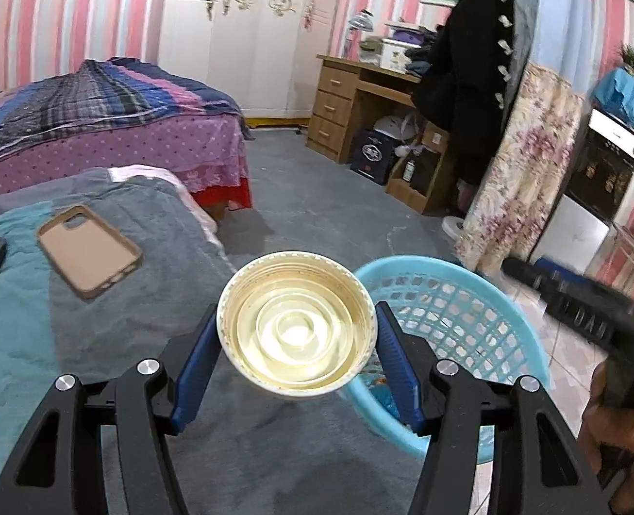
camera to the white wardrobe near (x=243, y=13) distance pls -> Maybe 167.7 cm.
What's the straight distance from the blue basket near (x=457, y=314) over to the dark coat near (x=476, y=71)? -> Estimated: 118.5 cm.
in the picture how much farther away the made bed near (x=78, y=120) is than the grey blanket near (x=112, y=314) -> by 37.3 cm
When you look at this photo, can you tell me which of the two, the floral curtain near (x=525, y=168) or the cream plastic cup near (x=296, y=331), is positioned farther away from the camera that took it? -> The floral curtain is further.
